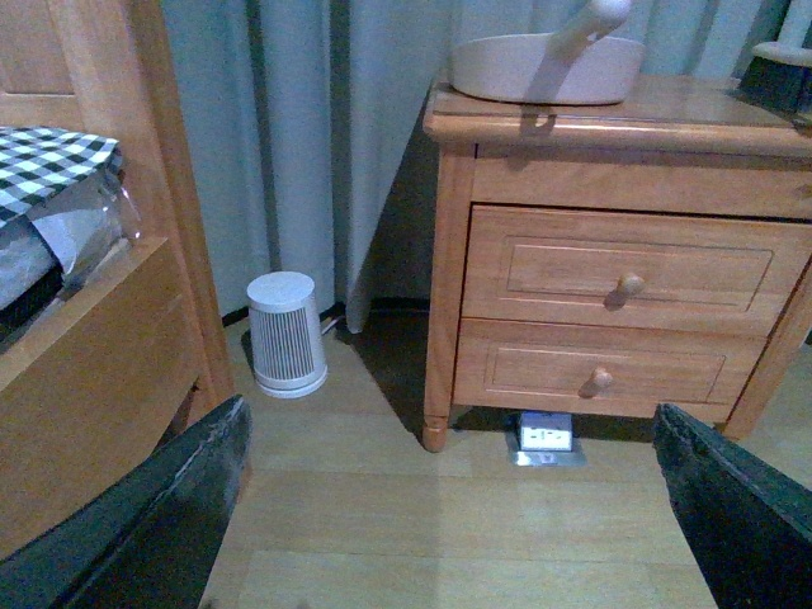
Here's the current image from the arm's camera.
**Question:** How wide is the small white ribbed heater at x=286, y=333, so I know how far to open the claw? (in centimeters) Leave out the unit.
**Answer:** 11.6

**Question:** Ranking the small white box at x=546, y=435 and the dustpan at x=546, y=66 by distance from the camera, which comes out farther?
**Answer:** small white box

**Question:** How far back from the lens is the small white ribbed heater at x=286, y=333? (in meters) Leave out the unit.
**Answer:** 0.812

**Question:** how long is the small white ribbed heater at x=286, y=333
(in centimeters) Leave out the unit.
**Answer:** 21.4

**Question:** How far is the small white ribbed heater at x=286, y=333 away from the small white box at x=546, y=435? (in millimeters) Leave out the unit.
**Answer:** 436

